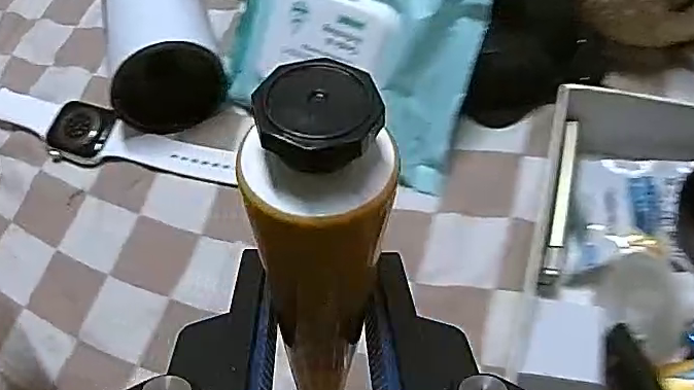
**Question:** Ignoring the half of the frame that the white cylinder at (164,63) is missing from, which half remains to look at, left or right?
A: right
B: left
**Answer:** B

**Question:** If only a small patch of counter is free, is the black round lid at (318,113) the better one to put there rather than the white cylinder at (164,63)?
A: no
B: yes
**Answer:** B

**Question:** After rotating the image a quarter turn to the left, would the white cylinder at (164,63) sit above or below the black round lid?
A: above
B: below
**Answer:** B

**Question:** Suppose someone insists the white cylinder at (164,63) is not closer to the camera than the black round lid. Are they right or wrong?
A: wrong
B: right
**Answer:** B

